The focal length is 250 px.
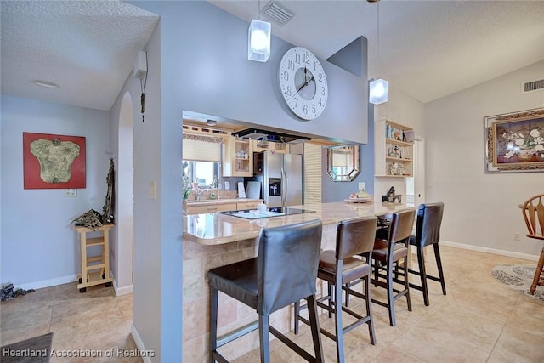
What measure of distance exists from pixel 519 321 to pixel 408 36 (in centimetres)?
310

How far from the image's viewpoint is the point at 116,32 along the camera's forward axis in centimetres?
167

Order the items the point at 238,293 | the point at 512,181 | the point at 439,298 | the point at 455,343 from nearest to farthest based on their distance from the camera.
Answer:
the point at 238,293, the point at 455,343, the point at 439,298, the point at 512,181

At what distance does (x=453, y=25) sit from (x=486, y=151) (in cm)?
266

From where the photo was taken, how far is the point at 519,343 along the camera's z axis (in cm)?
199

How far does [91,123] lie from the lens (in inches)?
131

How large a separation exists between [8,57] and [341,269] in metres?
2.96

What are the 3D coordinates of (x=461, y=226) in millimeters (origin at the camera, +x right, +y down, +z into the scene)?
(3596, 853, 4766)

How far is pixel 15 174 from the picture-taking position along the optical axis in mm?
2893

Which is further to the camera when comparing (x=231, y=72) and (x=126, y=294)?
(x=126, y=294)

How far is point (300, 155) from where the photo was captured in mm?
4953

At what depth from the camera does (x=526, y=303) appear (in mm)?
2617

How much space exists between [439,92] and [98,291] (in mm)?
6234

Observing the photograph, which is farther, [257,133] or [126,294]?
[126,294]

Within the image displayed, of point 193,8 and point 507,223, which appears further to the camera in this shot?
point 507,223

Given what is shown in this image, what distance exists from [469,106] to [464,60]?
1313 mm

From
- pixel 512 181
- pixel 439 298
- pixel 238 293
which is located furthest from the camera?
pixel 512 181

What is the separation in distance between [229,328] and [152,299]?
0.58 metres

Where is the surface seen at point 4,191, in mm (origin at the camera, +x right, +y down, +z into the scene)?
(-3003, 115, 2828)

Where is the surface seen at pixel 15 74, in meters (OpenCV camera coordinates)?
(-2.30, -0.96, 2.26)

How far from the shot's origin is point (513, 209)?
13.7ft

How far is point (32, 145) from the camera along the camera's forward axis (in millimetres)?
2975

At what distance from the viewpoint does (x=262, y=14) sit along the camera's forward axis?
2.01 metres
